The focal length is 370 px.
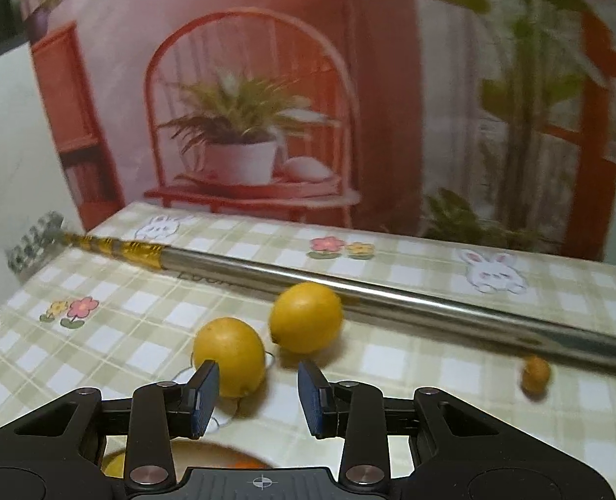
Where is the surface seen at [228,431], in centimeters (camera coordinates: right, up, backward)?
(-5.5, -13.1, -23.8)

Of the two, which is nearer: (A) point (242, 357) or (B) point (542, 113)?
(A) point (242, 357)

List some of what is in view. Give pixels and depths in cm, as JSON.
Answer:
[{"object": "telescopic fruit-picker pole", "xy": [373, 294], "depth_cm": 32.1}, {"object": "checked tablecloth", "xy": [467, 374], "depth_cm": 26.7}, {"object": "kumquat", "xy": [536, 373], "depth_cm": 23.1}]

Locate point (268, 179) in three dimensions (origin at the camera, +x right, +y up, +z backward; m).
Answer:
(-0.073, 0.135, -0.686)

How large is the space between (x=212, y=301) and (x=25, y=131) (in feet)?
3.934

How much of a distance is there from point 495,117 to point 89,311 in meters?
0.644

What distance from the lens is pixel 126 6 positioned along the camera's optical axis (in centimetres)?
53.5

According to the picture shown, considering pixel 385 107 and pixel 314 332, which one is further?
pixel 385 107

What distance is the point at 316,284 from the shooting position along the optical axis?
0.983 ft

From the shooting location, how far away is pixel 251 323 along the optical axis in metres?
0.337

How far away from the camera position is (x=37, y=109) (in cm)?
96.9

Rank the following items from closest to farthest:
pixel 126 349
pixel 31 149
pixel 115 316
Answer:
pixel 126 349
pixel 115 316
pixel 31 149

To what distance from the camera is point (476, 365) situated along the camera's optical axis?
27.3cm

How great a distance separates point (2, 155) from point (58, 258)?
3.151 feet

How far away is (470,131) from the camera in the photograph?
54.1 cm

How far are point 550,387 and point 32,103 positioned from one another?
1500mm

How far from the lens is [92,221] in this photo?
851 mm

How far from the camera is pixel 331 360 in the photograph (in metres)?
0.294
